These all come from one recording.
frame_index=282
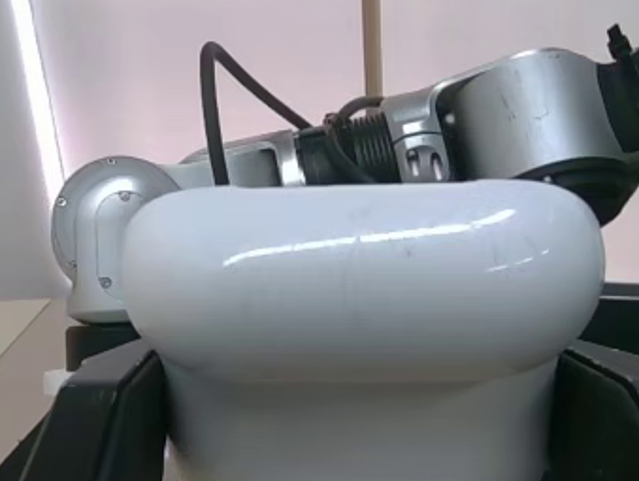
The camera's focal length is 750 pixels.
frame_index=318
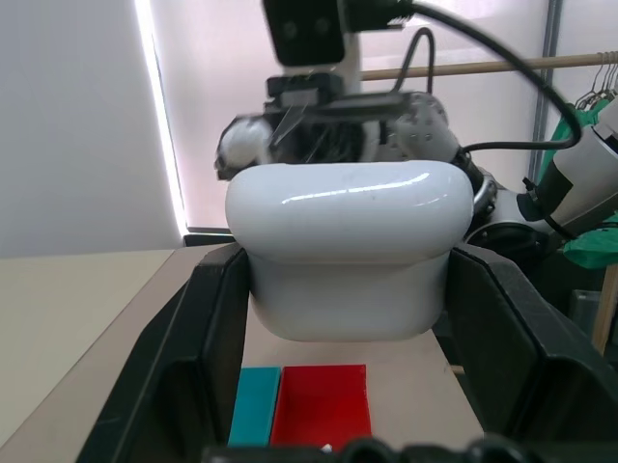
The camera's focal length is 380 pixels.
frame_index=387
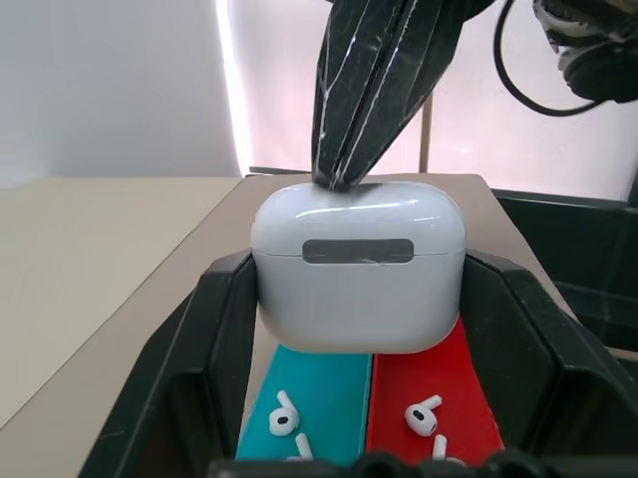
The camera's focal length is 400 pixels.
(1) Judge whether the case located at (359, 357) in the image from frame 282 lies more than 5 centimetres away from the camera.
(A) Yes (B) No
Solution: (A)
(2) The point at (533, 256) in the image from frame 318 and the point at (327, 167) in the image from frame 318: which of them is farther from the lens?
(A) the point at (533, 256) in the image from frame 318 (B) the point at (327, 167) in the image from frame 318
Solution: (A)
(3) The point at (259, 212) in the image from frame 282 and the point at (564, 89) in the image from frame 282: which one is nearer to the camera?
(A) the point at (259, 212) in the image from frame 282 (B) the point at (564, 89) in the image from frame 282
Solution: (A)
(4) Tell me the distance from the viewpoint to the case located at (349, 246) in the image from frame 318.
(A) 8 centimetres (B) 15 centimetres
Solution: (A)
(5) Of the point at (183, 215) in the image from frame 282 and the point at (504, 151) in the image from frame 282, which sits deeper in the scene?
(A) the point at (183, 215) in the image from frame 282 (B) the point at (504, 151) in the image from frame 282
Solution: (B)
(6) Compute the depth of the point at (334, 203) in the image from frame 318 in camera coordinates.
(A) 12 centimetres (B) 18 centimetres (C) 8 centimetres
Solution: (C)
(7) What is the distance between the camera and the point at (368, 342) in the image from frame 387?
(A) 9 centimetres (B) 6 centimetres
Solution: (A)
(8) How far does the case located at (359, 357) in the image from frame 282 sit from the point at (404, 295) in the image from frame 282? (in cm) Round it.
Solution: 1 centimetre
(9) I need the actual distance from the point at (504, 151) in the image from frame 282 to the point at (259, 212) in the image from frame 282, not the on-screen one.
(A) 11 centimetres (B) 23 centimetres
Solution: (B)
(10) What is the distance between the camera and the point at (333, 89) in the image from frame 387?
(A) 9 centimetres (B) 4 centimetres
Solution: (A)
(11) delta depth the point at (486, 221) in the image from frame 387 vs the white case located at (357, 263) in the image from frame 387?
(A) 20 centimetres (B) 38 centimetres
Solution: (B)
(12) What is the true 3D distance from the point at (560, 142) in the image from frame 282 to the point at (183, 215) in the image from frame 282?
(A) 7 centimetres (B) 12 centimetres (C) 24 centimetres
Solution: (C)
